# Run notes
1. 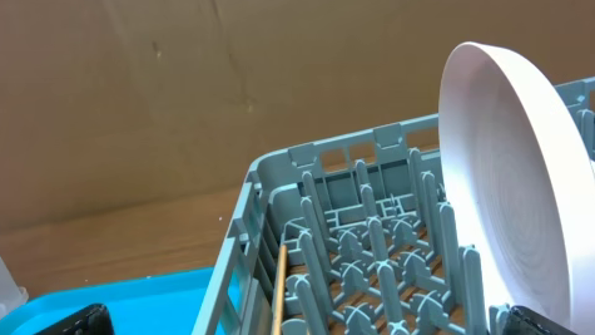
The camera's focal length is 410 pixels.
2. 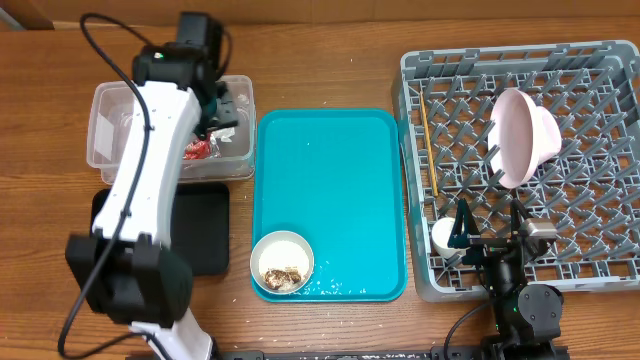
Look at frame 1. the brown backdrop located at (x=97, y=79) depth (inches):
23.9
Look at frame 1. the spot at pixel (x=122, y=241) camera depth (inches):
23.0
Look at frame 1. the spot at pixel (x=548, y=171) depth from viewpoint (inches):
5.8
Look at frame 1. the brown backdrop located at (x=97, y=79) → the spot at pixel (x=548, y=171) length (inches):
24.3
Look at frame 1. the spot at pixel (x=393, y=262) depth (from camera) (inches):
14.2
